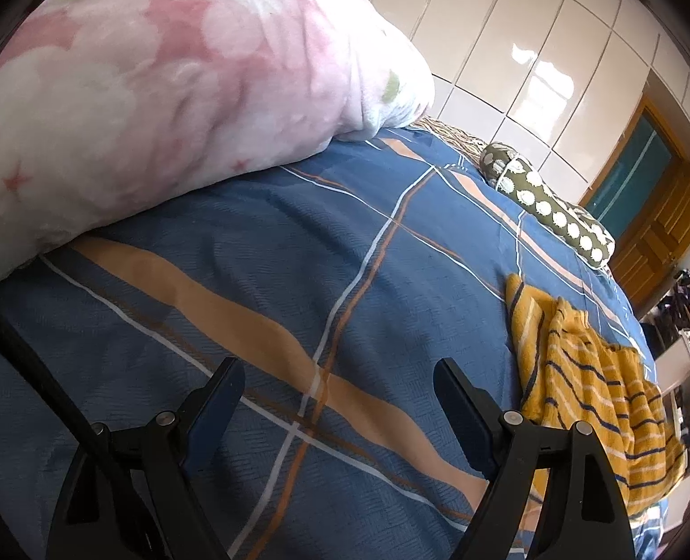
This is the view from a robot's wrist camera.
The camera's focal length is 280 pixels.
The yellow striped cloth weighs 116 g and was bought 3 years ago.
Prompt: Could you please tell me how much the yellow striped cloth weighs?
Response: The yellow striped cloth weighs 116 g.

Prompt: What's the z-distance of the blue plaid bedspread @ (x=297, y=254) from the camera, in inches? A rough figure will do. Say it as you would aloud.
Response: Eight inches.

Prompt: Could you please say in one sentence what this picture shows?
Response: The picture shows a bed with a blue plaid cover, a fluffy pink and white item, a yellow striped cloth and a patterned cushion, with black gripper fingers in the foreground.

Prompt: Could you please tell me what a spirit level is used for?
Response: A spirit level is used to check whether a surface is perfectly horizontal or vertical.

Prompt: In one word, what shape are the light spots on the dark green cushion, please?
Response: Round

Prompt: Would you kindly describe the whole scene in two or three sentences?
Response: A bed covered in blue fabric with white, orange and tan lines fills most of the view, seen at a tilt. A puffy pink and white item lies at the upper left, while a crumpled mustard cloth with dark stripes and a dark green patterned cushion are on the right. Behind the bed are a pale tiled wall and a wooden door, and the black fingers of a gripper reach in from the bottom.

